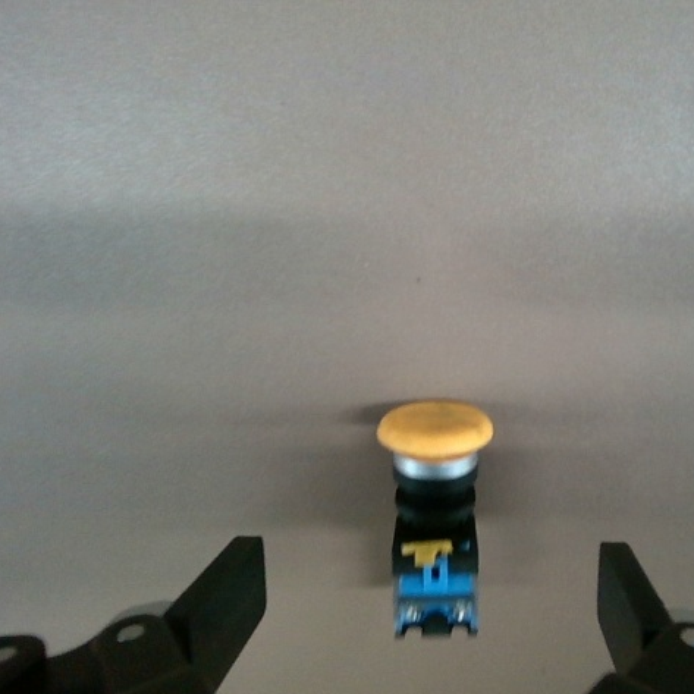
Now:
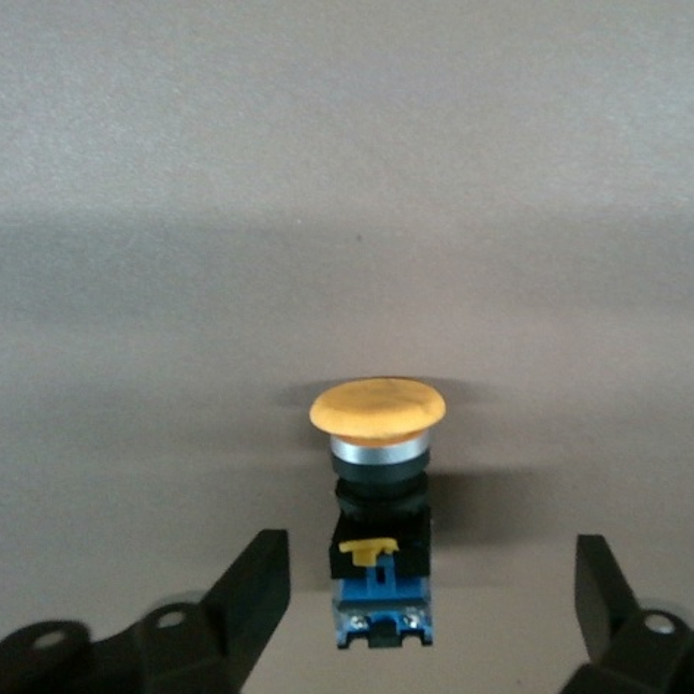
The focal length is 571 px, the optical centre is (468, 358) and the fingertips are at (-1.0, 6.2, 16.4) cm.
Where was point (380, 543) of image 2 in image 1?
[438, 545]
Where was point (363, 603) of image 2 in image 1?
[419, 598]
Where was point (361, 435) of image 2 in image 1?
[422, 453]
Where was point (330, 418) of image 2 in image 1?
[395, 439]
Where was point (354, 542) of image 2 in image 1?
[416, 543]
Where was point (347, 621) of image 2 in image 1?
[403, 613]
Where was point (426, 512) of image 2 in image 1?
[472, 520]
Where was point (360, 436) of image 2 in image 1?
[420, 454]
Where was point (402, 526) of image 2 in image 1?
[453, 531]
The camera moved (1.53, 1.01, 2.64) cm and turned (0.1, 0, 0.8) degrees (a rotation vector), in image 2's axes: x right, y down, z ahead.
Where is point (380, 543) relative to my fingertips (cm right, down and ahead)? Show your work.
Match in image 1: (438, 545)
Lens distortion: small
With the camera's turn undone = (438, 545) rotated by (-0.1, 0, -0.8) degrees = (441, 547)
Parallax in x = 441 - 380 = 61 px
Pixels from centre = 441 - 468 = -27 px
Depth = (focal length × move right - pixels from centre × move ahead) / parallax = (571 × 1.53 - (-27) × 2.64) / 61 = (873.63 - (-71.28)) / 61 = 944.91 / 61 = 15.5 cm
Right of the camera = (x - centre x) × depth / focal length = (380 - 468) × 15.5 / 571 = -2.4 cm
Down from the camera = (y - centre y) × depth / focal length = (543 - 358) × 15.5 / 571 = 5.0 cm
From the fingertips = (right, down, depth) - fingertips = (-2.4, 5.0, 15.5) - (-1.0, 6.2, 16.4) = (-1.4, -1.2, -0.9) cm
Would the fingertips close on that exact spot? maybe
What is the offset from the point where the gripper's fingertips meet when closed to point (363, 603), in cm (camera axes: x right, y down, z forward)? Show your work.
Match in image 1: (419, 598)
Lens distortion: small
With the camera's turn undone = (419, 598) rotated by (-0.1, 0, -0.8) degrees = (422, 600)
Parallax in x = 422 - 363 = 59 px
Pixels from centre = 422 - 468 = -46 px
Depth = (focal length × move right - pixels from centre × move ahead) / parallax = (571 × 1.53 - (-46) × 2.64) / 59 = (873.63 - (-121.44)) / 59 = 995.07 / 59 = 16.9 cm
Right of the camera = (x - centre x) × depth / focal length = (363 - 468) × 16.9 / 571 = -3.1 cm
Down from the camera = (y - centre y) × depth / focal length = (603 - 358) × 16.9 / 571 = 7.3 cm
From the fingertips = (right, down, depth) - fingertips = (-3.1, 7.3, 16.9) - (-1.0, 6.2, 16.4) = (-2.1, 1.1, 0.5) cm
Would the fingertips close on that exact spot? maybe
